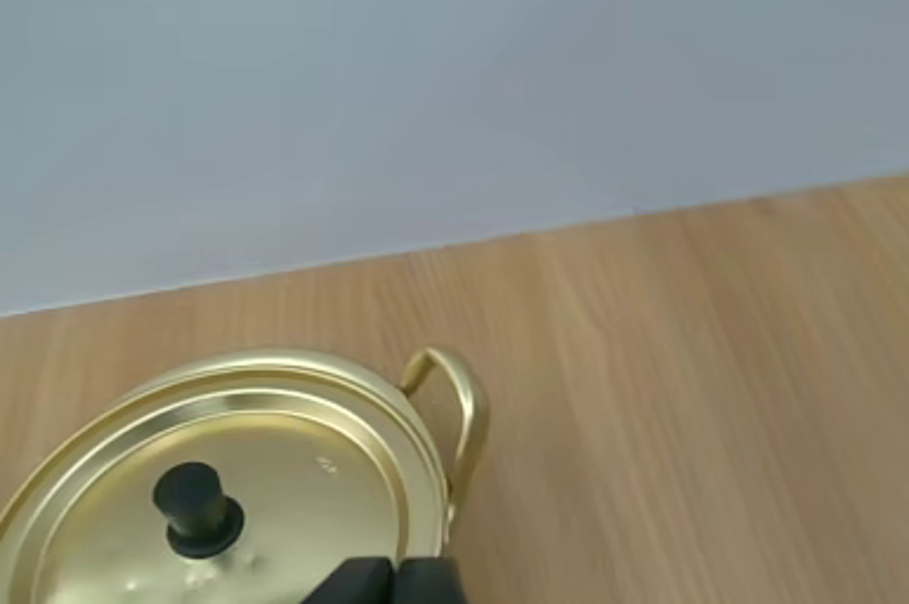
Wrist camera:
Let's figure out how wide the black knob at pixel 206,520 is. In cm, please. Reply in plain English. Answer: Width-wise, the black knob at pixel 206,520 comes in at 2.4 centimeters.
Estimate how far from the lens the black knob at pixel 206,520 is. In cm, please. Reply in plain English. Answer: Seen from the camera, the black knob at pixel 206,520 lies at a depth of 31.9 centimeters.
